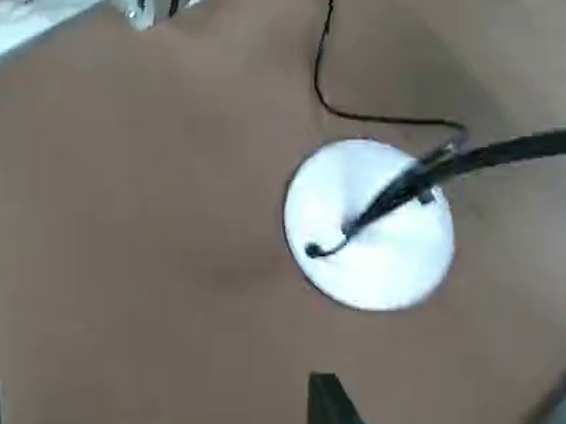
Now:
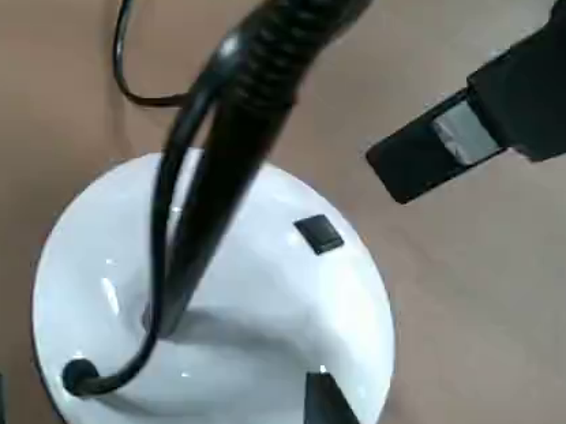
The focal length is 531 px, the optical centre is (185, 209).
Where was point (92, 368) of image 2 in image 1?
[317, 247]
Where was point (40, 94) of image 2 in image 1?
[280, 102]
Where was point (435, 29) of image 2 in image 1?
[521, 47]
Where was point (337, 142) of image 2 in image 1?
[441, 133]
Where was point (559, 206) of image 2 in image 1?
out of view
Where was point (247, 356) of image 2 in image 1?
[384, 248]
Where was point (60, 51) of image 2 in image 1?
[288, 73]
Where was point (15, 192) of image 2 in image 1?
[273, 160]
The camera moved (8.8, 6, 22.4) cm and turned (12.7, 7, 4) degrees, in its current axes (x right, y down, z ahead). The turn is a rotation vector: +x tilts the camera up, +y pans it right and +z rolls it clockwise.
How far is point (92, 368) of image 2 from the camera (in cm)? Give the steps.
Same point in image 1: (317, 247)
Lens distortion: small
With the camera's turn undone = (317, 247) rotated by (-12.7, -7, -4) degrees = (260, 360)
Shift in x = 260 - 92 = 168 px
Pixels from centre = 260 - 185 = 75 px
Depth = (focal length × move right - pixels from centre × move ahead) / shift = (531 × 8.8 - 75 × 22.4) / 168 = (4672.8 - 1680) / 168 = 2992.8 / 168 = 17.8 cm
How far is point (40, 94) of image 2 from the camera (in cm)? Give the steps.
Same point in image 1: (280, 102)
Lens distortion: small
With the camera's turn undone = (280, 102) rotated by (-12.7, -7, -4) degrees = (209, 218)
Shift in x = 209 - 40 = 169 px
Pixels from centre = 209 - 185 = 24 px
Depth = (focal length × move right - pixels from centre × move ahead) / shift = (531 × 8.8 - 24 × 22.4) / 169 = (4672.8 - 537.6) / 169 = 4135.2 / 169 = 24.5 cm
